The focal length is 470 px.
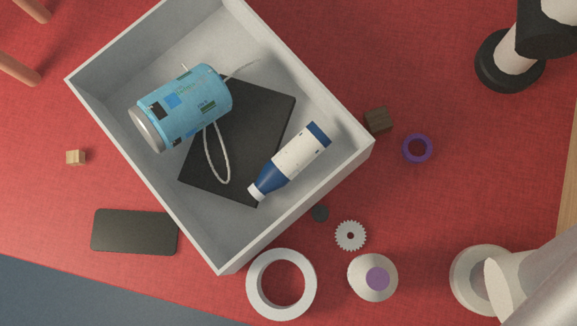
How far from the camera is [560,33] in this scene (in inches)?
24.06

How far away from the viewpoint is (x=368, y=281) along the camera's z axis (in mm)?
602

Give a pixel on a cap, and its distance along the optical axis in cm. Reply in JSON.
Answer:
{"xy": [320, 213], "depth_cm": 78.2}

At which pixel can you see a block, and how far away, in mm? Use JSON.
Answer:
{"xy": [377, 121], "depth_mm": 780}

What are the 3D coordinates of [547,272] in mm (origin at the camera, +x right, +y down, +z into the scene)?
(249, 106, 456)

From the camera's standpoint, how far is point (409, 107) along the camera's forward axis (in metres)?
0.820

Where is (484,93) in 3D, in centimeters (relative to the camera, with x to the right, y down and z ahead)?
(33.8, -12.0, 81.4)

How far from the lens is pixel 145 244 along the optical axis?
80.2cm

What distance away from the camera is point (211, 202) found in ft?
2.665

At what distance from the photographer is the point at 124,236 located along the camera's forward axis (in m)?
0.808

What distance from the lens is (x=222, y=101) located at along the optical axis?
735 millimetres

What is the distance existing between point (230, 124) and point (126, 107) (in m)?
0.204

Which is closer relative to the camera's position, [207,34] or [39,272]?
[207,34]

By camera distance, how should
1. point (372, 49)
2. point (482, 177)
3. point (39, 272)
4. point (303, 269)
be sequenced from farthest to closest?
1. point (39, 272)
2. point (372, 49)
3. point (482, 177)
4. point (303, 269)

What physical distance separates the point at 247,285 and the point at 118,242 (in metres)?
0.243

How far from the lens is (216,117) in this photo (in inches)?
29.50

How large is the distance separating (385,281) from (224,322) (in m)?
1.001

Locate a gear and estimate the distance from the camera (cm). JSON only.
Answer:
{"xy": [356, 233], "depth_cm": 77.5}

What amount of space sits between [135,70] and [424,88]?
51.7cm

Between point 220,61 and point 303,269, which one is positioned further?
point 220,61
